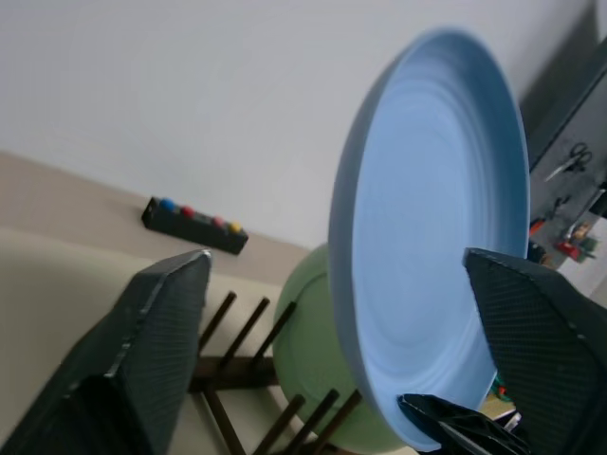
which is nearer, point (191, 357) or the wooden dish rack near (238, 364)
[a] the wooden dish rack near (238, 364)
[b] point (191, 357)
Answer:
b
which is nearer, point (118, 205) or point (513, 121)
[a] point (513, 121)
[b] point (118, 205)
Answer:
a
which is nearer, point (550, 389) or point (339, 407)
[a] point (339, 407)
[b] point (550, 389)
Answer:
b
I need to know if point (512, 100) is closer than 14 inches to the camera.
[a] No
[b] Yes
Answer:
b
Camera-to-point (413, 197) range?
[a] 7.9 inches
[b] 4.6 inches
Answer:
a
